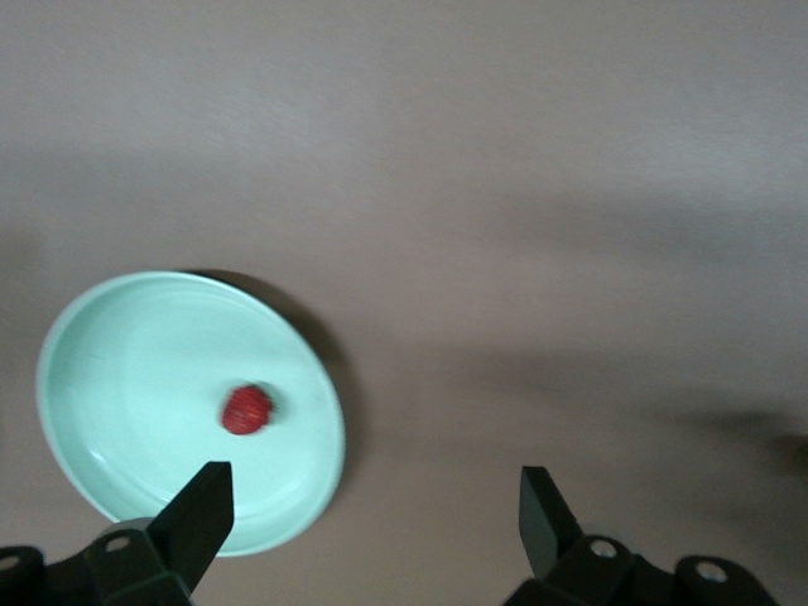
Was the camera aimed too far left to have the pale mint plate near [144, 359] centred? No
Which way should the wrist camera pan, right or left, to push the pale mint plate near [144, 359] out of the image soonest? Right
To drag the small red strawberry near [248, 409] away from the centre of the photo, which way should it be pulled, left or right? Left
